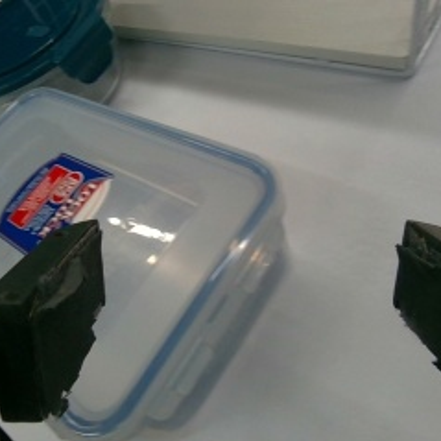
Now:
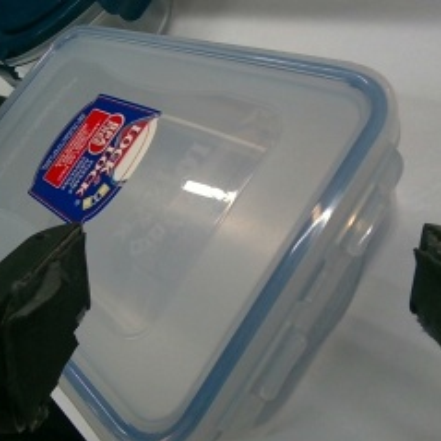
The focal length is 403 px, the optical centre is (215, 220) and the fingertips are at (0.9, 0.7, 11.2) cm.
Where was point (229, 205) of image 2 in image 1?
[167, 247]
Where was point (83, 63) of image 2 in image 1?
[46, 123]
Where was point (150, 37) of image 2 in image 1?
[107, 111]
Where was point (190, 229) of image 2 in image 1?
[135, 265]
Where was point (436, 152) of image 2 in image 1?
[320, 216]
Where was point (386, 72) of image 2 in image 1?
[282, 158]
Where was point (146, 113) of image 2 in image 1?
[101, 174]
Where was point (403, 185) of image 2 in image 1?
[294, 240]
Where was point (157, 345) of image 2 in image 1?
[102, 357]
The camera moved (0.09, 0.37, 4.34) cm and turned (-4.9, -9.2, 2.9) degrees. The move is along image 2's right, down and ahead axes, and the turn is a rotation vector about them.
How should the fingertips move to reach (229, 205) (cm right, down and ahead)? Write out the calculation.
Match in image 1: (167, 247)
Lens distortion: small
Corrected for the turn = (167, 247) rotated by (4.9, 9.2, -2.9) degrees = (233, 213)
Shift in y = 213 − 205 = 8 px, too small to triangulate
Estimated depth ≈ 11.3 cm
Right of the camera = (x − centre x) × depth ÷ focal length = (229 − 215) × 11.3 ÷ 403 = 0.4 cm
Down from the camera = (y − centre y) × depth ÷ focal length = (205 − 220) × 11.3 ÷ 403 = -0.4 cm
Offset = (right, down, depth) − fingertips = (0.4, -0.4, 11.3) − (0.9, 0.7, 11.2) = (-0.5, -1.1, 0.1) cm
Would the fingertips close on that exact spot? maybe
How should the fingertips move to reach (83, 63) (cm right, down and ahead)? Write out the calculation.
Match in image 1: (46, 123)
Lens distortion: small
Corrected for the turn = (46, 123) rotated by (4.9, 9.2, -2.9) degrees = (110, 99)
Shift in y = 99 − 63 = 36 px
Pixels from centre = 99 − 220 = -121 px
Depth = (focal length × move down − pixels from centre × move ahead) ÷ shift = (403 × 0.37 − (-121) × 4.34) ÷ 36 = (149.11 − (-525.14)) ÷ 36 = 674.25 ÷ 36 = 18.7 cm
Right of the camera = (x − centre x) × depth ÷ focal length = (83 − 215) × 18.7 ÷ 403 = -6.1 cm
Down from the camera = (y − centre y) × depth ÷ focal length = (63 − 220) × 18.7 ÷ 403 = -7.3 cm
Offset = (right, down, depth) − fingertips = (-6.1, -7.3, 18.7) − (0.9, 0.7, 11.2) = (-7.0, -8.0, 7.5) cm
Would the fingertips close on that exact spot? no
